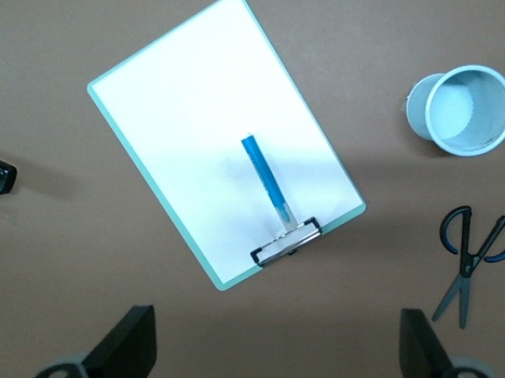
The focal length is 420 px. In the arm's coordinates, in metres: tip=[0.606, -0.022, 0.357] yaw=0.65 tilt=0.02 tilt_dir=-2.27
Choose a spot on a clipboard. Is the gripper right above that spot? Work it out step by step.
Clipboard: pixel (212, 84)
Spot straight below the gripper: (303, 180)
Error right in the picture ≈ -0.110 m
Error up in the picture ≈ 0.119 m
Picture right, in the arm's axes = (cos(yaw), sin(yaw)) = (cos(0.65), sin(0.65)) = (0.796, 0.605)
Picture up, in the arm's axes = (-sin(yaw), cos(yaw)) = (-0.605, 0.796)
Move = error right * picture right + error up * picture up = -0.110 * (0.796, 0.605) + 0.119 * (-0.605, 0.796) = (-0.160, 0.028) m
Goal = tip + move = (0.606, -0.022) + (-0.160, 0.028) = (0.446, 0.006) m
Length of the move = sqrt((-0.160)^2 + 0.028^2) = 0.162 m
Lined up (within 0.02 m)? 0.162 >= 0.02, so no
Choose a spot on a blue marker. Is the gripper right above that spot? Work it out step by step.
Blue marker: pixel (249, 143)
Spot straight below the gripper: (303, 180)
Error right in the picture ≈ -0.064 m
Error up in the picture ≈ 0.048 m
Picture right, in the arm's axes = (cos(yaw), sin(yaw)) = (cos(0.65), sin(0.65)) = (0.796, 0.605)
Picture up, in the arm's axes = (-sin(yaw), cos(yaw)) = (-0.605, 0.796)
Move = error right * picture right + error up * picture up = -0.064 * (0.796, 0.605) + 0.048 * (-0.605, 0.796) = (-0.080, -0.001) m
Goal = tip + move = (0.606, -0.022) + (-0.080, -0.001) = (0.526, -0.023) m
Length of the move = sqrt((-0.080)^2 + (-0.001)^2) = 0.080 m
Lined up (within 0.02 m)? 0.080 >= 0.02, so no
